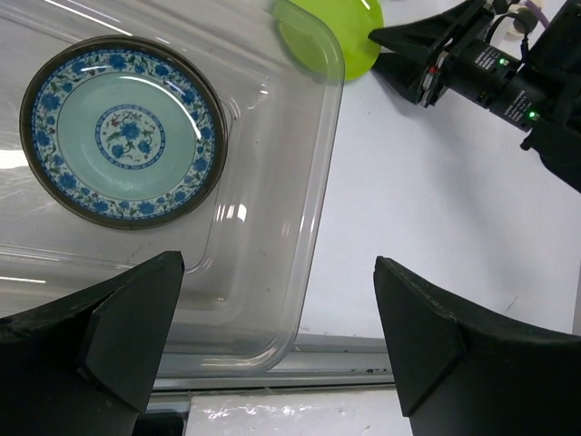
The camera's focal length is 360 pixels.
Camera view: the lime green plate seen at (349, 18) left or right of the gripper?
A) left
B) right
B
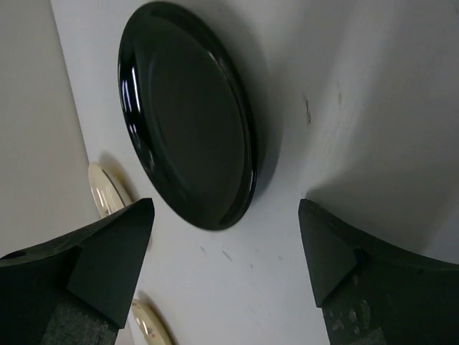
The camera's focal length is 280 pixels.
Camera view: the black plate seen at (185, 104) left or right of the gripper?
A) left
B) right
A
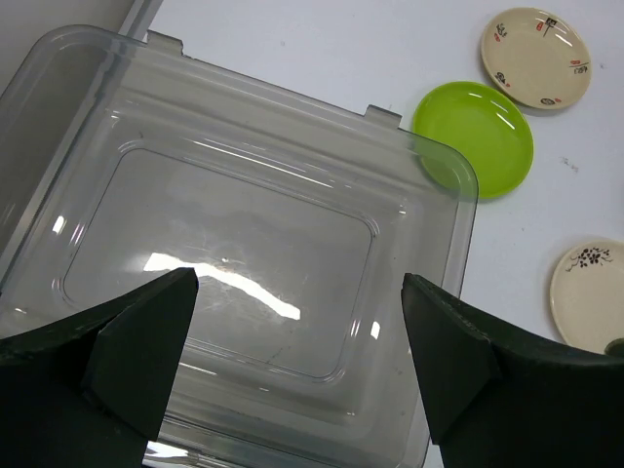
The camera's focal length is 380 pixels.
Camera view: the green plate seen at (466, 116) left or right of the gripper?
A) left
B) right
B
